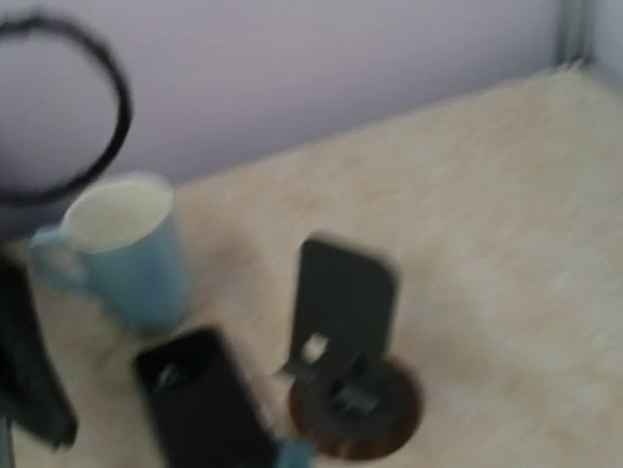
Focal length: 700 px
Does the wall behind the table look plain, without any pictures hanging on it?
Yes, it looks plain.
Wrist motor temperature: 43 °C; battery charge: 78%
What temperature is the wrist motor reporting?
43 °C
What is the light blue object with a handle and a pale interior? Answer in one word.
Mug
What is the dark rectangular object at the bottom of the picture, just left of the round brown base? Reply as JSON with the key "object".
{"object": "phone"}
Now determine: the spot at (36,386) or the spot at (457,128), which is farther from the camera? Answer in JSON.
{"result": "spot at (457,128)"}
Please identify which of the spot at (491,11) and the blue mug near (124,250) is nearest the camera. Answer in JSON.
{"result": "blue mug near (124,250)"}
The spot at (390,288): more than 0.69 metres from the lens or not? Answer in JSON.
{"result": false}
